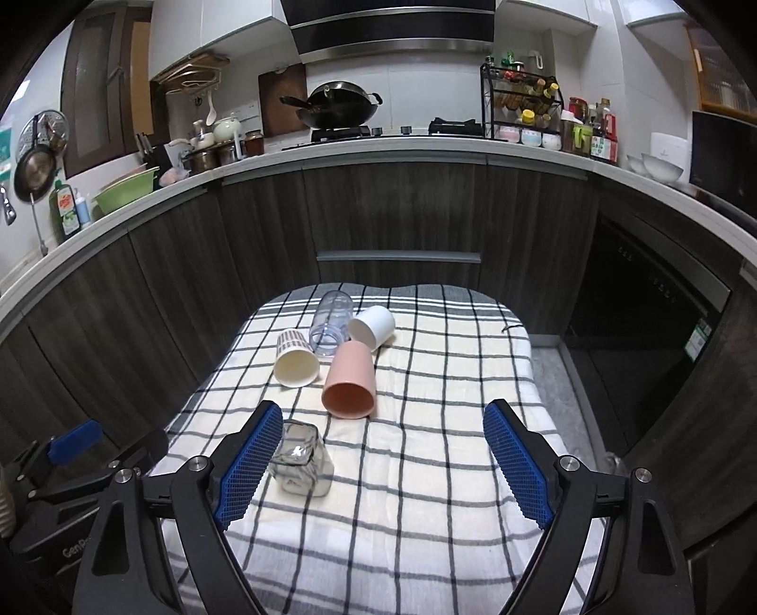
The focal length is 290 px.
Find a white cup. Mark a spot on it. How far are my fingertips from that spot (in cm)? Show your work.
Where the fingertips would meet: at (385, 405), depth ≈ 12.9 cm
White cup: at (374, 327), depth ≈ 48.3 cm
Forward = object depth - fingertip depth = 48.3 - 12.9 = 35.4 cm
Right of the fingertips ≈ -1.6 cm
Down from the fingertips ≈ -3.3 cm
Straight-line distance = sqrt(forward^2 + right^2 + down^2) = sqrt(35.4^2 + (-1.6)^2 + (-3.3)^2) = 35.6 cm
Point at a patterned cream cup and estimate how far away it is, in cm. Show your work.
Position in the image: (295, 357)
Opposite edges: (276, 356), (319, 361)
Span in the image = sqrt((319 - 276)^2 + (361 - 356)^2) = 43 px
Physical span ≈ 6.8 cm
Depth = focal length * physical span / span in the image = 290 * 6.8 / 43 = 45.9 cm
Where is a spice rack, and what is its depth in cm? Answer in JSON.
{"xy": [519, 106], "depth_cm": 92.1}
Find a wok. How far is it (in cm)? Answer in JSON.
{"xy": [338, 106], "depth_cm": 83.4}
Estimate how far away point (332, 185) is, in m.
0.867
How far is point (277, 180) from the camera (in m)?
0.868
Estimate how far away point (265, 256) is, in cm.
106.4
